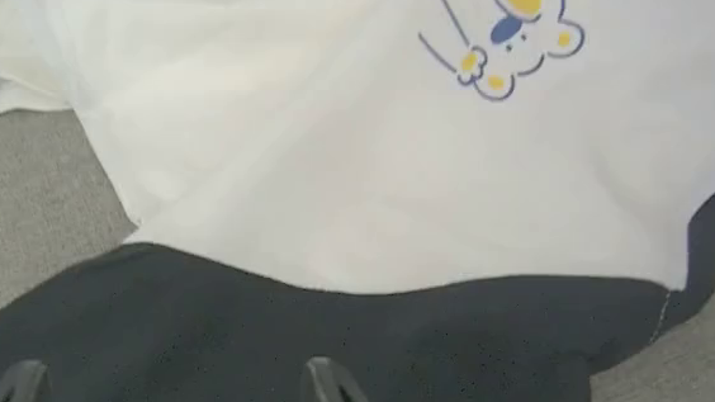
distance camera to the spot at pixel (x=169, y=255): 208 mm
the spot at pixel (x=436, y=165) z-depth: 254 mm
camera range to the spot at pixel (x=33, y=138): 252 mm
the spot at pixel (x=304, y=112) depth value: 254 mm
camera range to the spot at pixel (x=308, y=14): 277 mm
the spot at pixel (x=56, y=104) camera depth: 263 mm
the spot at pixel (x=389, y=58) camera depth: 266 mm
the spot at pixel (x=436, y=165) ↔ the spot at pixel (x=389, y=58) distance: 47 mm
